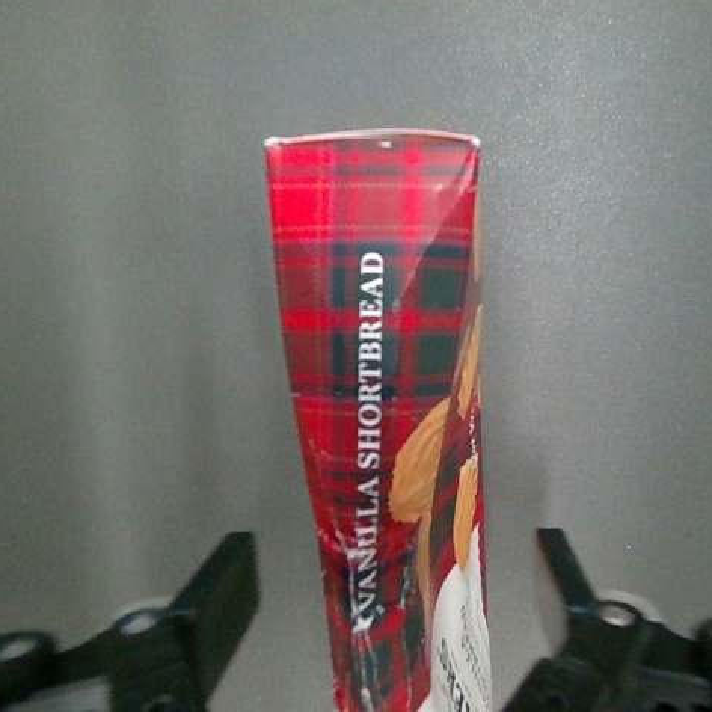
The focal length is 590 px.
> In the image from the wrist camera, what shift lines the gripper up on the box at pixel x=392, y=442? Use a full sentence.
For the TCP to aim directly at the box at pixel x=392, y=442, the required in-plane correction is 0.2 in right and 1.7 in up.
